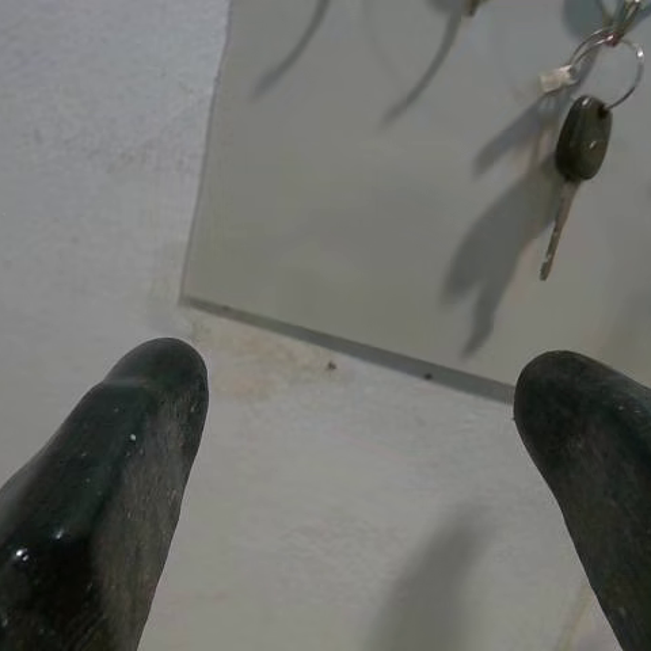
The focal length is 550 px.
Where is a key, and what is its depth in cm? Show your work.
Position in the image: (581, 149)
Opposite edges: (540, 272), (597, 99)
Size in the image = √((597 - 540)² + (272 - 99)²) = 182 px
Real size ≈ 7.8 cm
Depth = focal length × real size / size in the image = 550 × 7.8 / 182 = 23.6 cm
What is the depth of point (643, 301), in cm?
26.2
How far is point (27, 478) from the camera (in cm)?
6.3
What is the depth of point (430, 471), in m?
0.31
